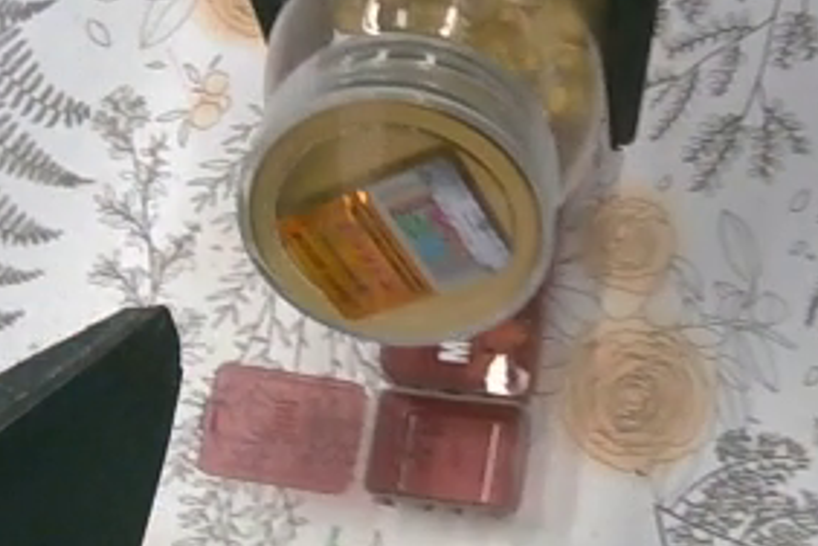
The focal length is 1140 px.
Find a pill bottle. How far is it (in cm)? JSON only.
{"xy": [436, 97], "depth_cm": 14.3}
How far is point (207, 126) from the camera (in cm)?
34.2
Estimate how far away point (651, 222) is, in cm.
31.2
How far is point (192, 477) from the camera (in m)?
0.31
